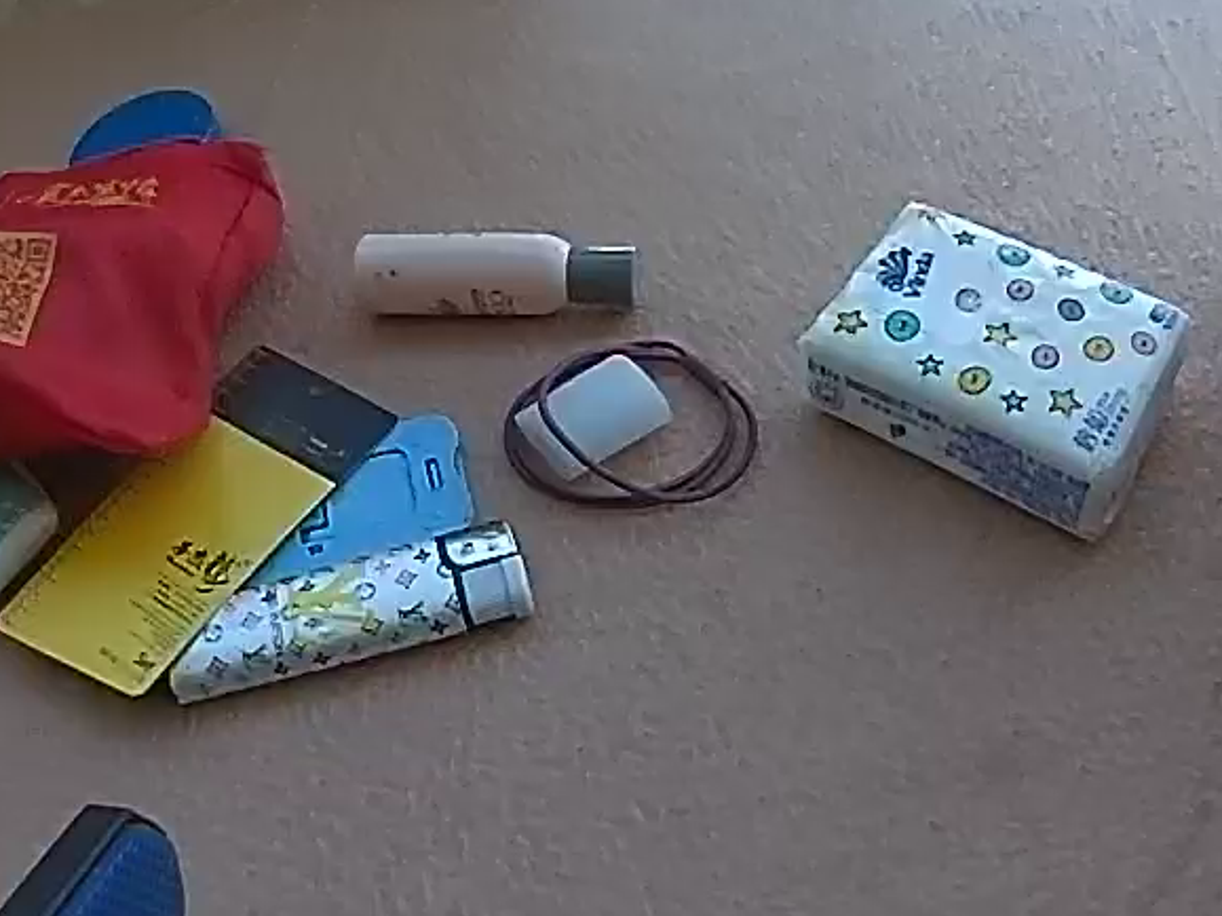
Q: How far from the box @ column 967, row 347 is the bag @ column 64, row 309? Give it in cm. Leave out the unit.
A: 20.6
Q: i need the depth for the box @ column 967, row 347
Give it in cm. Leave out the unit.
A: 27.8
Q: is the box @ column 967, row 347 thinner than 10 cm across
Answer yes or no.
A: yes
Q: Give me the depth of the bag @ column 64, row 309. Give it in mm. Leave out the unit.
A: 274
